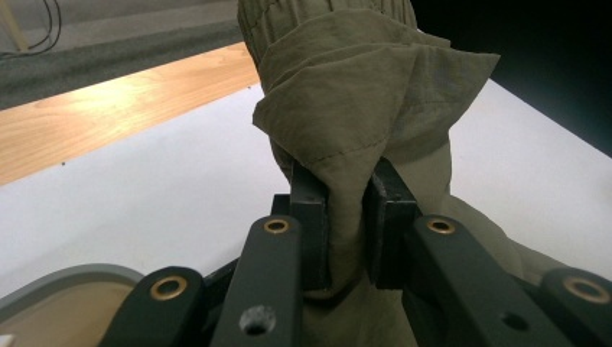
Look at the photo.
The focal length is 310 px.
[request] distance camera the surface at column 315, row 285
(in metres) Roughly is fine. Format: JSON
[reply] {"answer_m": 0.08}
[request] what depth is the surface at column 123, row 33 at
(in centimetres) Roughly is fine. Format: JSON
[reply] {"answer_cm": 146}
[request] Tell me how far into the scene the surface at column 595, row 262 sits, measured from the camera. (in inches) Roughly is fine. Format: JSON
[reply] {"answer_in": 14}
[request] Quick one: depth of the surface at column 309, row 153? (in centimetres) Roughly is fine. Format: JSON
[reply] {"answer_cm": 9}
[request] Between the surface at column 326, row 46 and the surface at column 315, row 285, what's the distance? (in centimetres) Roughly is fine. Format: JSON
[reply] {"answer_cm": 7}
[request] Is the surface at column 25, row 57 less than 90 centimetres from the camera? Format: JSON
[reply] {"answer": false}
